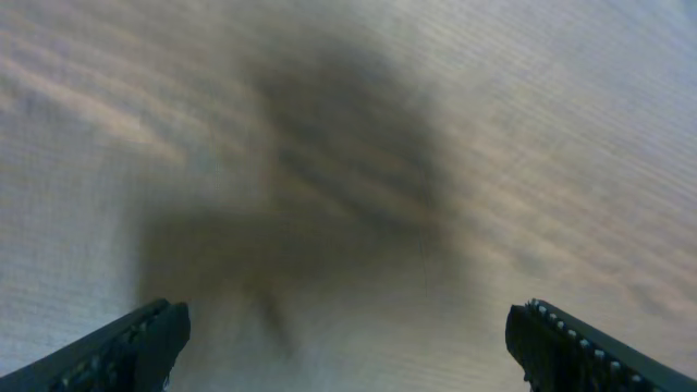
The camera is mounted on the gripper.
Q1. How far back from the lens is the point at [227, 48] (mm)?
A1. Around 157 millimetres.

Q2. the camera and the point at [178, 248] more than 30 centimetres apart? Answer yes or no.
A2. no

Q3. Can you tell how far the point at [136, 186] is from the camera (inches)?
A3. Maybe 5.3 inches.

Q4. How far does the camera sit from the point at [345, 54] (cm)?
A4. 17.5 centimetres from the camera.

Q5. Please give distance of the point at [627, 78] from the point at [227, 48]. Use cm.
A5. My estimate is 25.5 centimetres.

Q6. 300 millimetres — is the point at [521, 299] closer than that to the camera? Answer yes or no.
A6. yes

